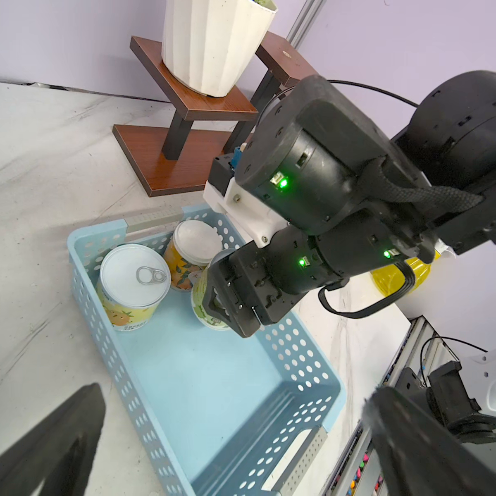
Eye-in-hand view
Query: Please tell me the depth of the plain-topped can at [196, 243] as seen from the camera. Give it in centimetres.
Result: 35.6 cm
Query: Compute the distance along the gripper's forward axis from the finger tips to the light-blue basket at [206, 377]. Give it in centimetres.
Result: 17.6 cm
Query: What's the along-axis gap between the gripper tips and the yellow-labelled can at [134, 279]? Give it in centimetres.
Result: 19.3 cm
Query: If I wanted my jaws lined up with the light-blue basket at [206, 377], how far would I slide sideways? Give it in centimetres.
Result: Left by 4.2 cm
